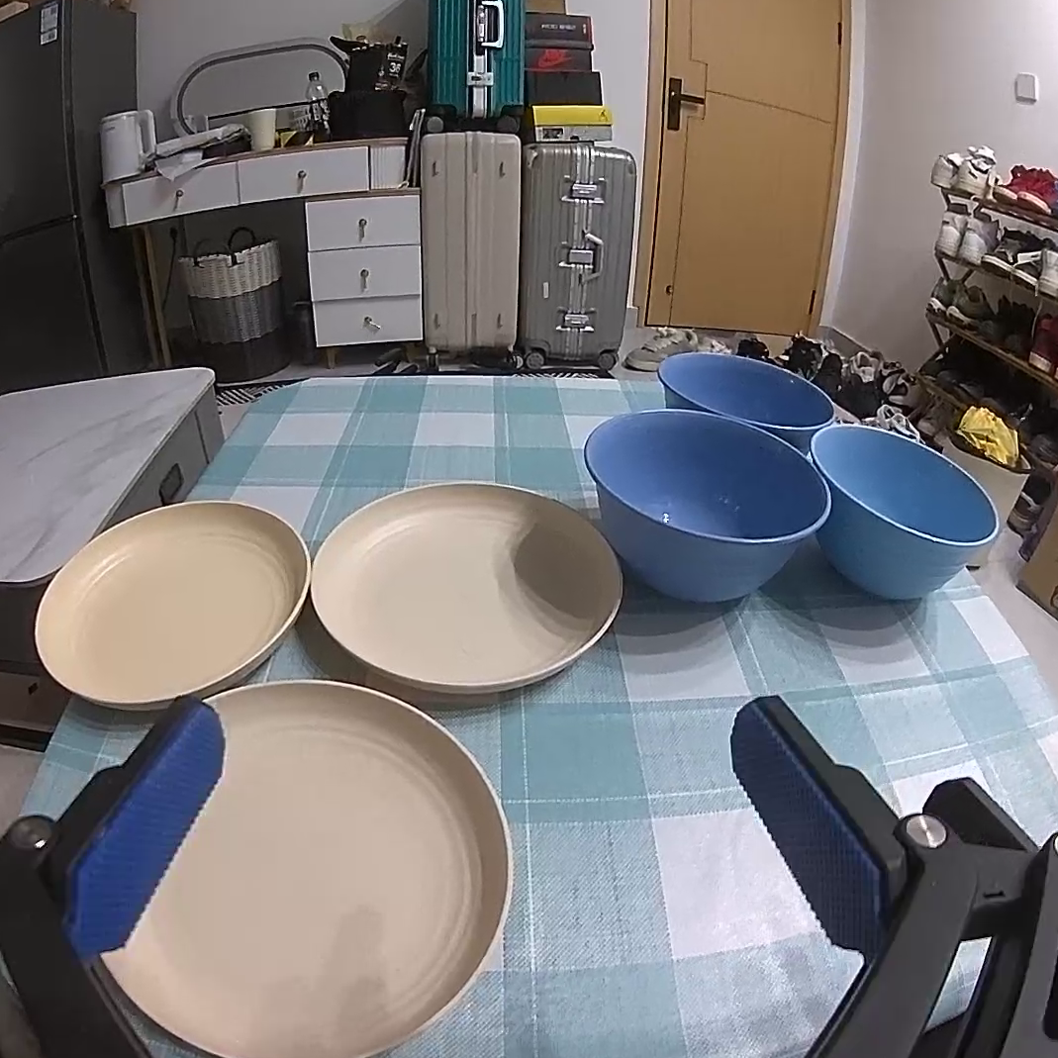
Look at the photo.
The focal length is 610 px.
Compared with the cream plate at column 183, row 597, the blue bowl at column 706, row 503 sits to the right in the photo.
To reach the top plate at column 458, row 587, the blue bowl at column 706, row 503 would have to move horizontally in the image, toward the left.
